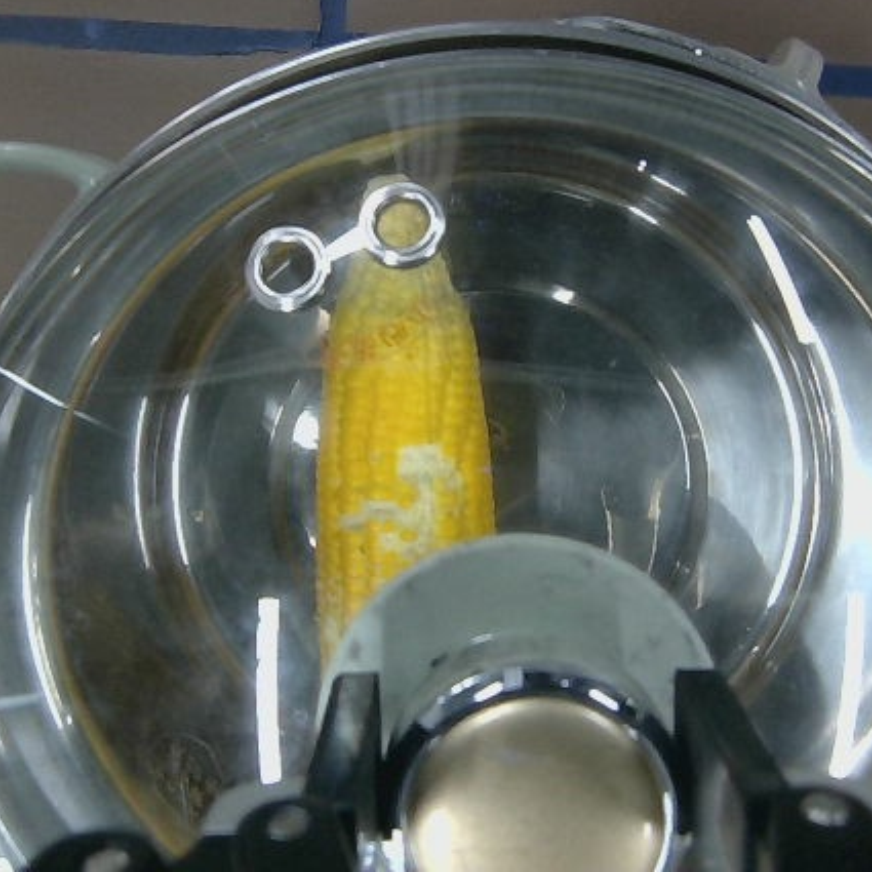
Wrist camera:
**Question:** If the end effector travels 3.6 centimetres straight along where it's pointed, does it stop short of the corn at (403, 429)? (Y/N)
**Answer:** Y

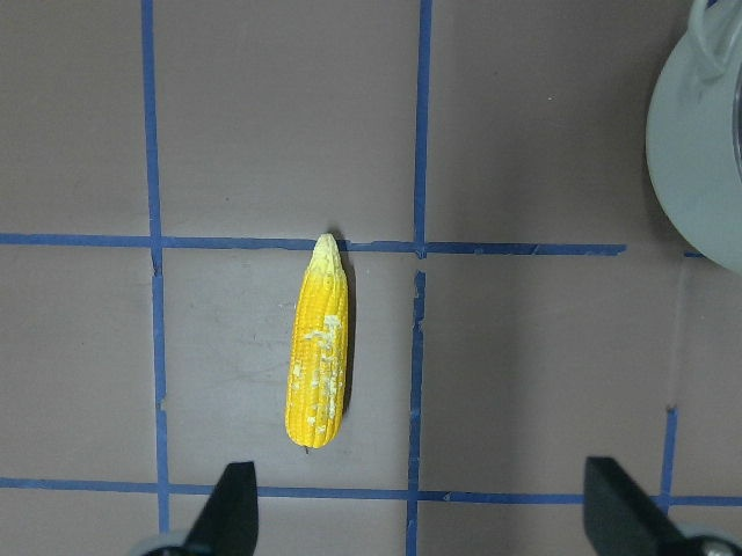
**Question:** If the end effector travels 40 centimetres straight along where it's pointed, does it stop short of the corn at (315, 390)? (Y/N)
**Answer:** N

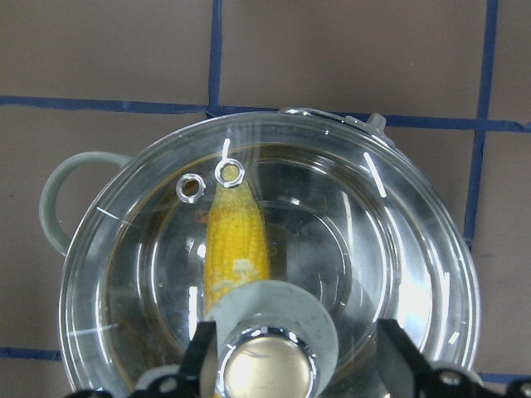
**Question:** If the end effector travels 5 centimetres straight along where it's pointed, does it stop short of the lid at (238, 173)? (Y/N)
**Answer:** Y

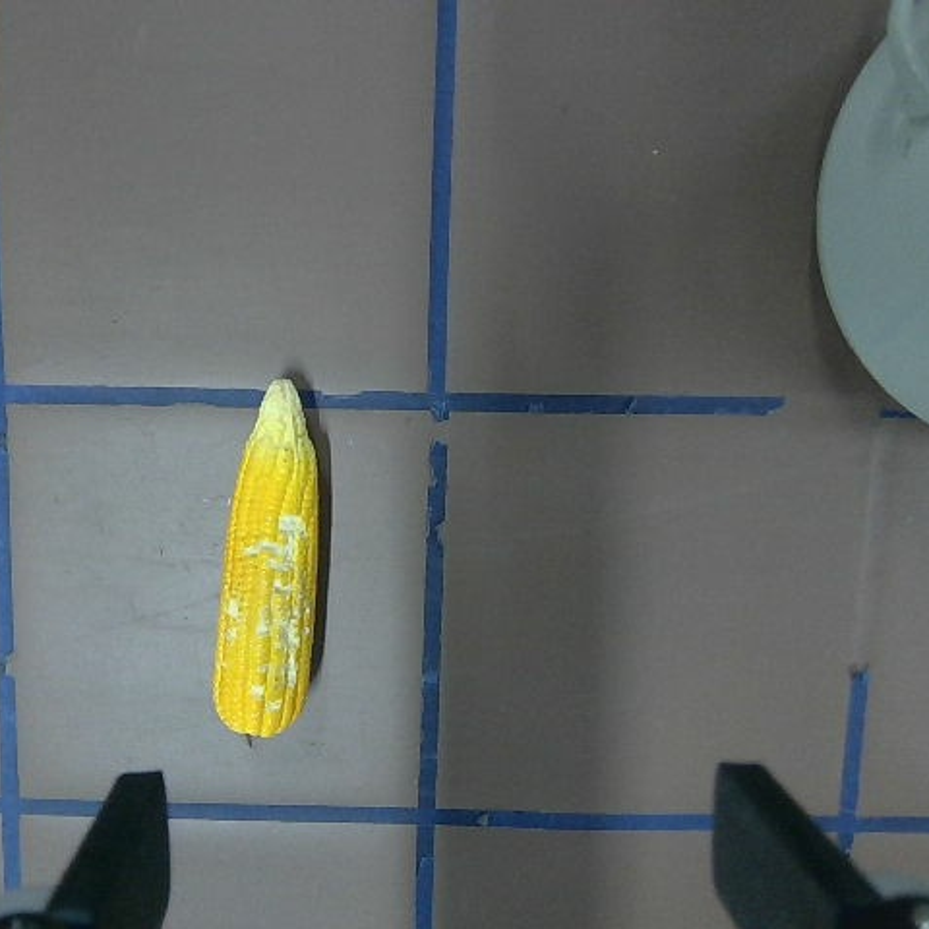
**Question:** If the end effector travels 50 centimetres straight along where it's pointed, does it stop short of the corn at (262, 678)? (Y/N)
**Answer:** N

